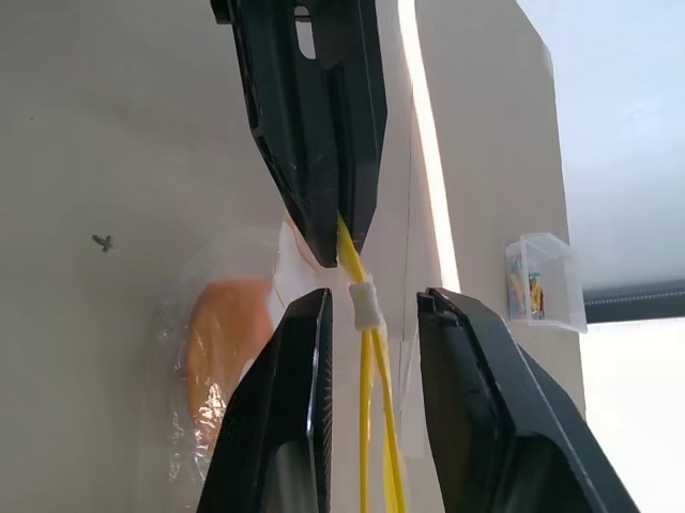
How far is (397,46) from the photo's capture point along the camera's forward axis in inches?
16.36

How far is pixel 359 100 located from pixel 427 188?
0.33m

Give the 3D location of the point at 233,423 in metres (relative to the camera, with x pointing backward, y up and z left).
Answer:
(-0.063, -0.025, 0.015)

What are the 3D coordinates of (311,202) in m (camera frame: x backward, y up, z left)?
(-0.097, 0.013, 0.005)

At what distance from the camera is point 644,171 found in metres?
0.86

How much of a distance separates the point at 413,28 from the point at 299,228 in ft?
1.39

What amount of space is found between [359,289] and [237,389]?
0.04 metres

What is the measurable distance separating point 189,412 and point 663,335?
0.91m

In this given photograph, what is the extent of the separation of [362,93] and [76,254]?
0.15 metres

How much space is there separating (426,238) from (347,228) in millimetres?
296

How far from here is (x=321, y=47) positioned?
0.10 meters

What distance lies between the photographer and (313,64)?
92 mm

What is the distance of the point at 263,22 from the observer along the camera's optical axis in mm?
86

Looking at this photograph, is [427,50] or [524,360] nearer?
[524,360]

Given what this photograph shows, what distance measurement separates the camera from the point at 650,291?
82.2 centimetres

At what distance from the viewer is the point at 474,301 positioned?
81 millimetres

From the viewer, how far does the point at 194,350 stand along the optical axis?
0.644 ft

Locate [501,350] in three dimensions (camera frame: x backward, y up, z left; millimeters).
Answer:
(-67, -15, -27)

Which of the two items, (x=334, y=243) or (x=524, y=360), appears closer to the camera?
(x=524, y=360)

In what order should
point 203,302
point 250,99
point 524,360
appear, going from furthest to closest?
point 203,302 > point 250,99 > point 524,360

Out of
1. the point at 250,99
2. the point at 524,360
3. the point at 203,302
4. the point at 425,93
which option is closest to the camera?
the point at 524,360

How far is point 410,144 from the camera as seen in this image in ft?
1.31

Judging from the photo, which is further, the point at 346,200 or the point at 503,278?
the point at 503,278
